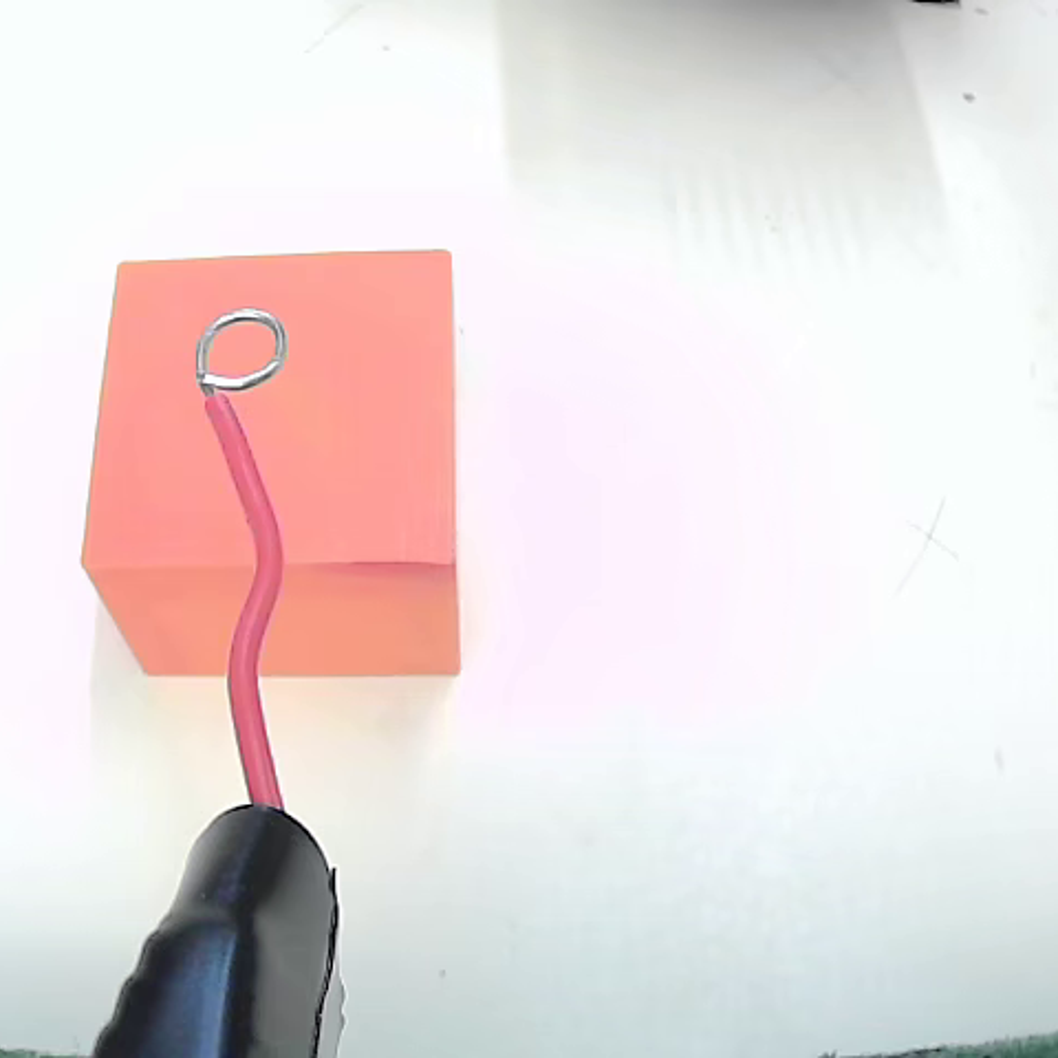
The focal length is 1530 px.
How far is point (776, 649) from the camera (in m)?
0.250
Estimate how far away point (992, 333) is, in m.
0.275
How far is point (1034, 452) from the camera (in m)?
0.264
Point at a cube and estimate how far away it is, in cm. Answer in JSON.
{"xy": [327, 472], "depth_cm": 21.3}
